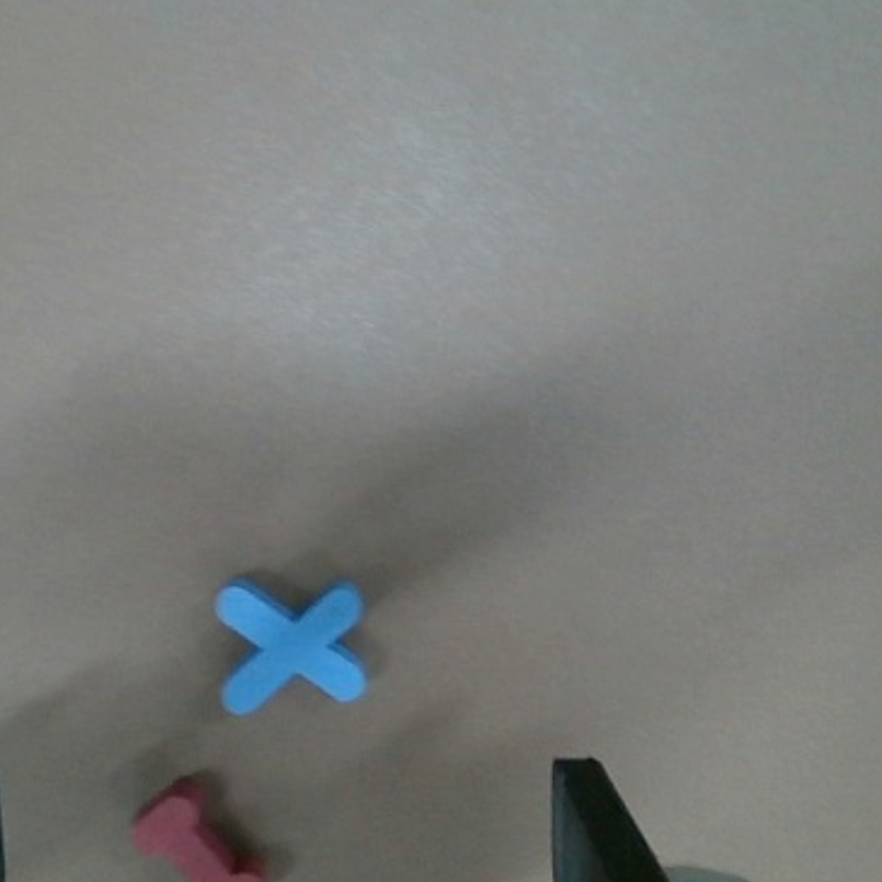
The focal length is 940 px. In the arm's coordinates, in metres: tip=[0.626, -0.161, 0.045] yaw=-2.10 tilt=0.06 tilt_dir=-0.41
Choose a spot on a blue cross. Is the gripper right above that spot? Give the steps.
Blue cross: pixel (296, 648)
Where the gripper would land: (291, 685)
Gap right in the image ≈ 0.001 m
Gap up in the image ≈ 0.010 m
Image right, in the arm's axes = (cos(yaw), sin(yaw)) = (cos(-2.10), sin(-2.10)) = (-0.505, -0.863)
Image up, in the arm's axes = (-sin(yaw), cos(yaw)) = (0.863, -0.505)
Move = gap right × image right + gap up × image up = 0.001 × (-0.505, -0.863) + 0.010 × (0.863, -0.505) = (0.008, -0.006) m
New position = tip + move = (0.626, -0.161) + (0.008, -0.006) = (0.634, -0.167) m
Length of the move = √(0.008² + (-0.006)²) = 0.010 m
Lined up (within 0.02 m)? 0.010 < 0.02, so yes
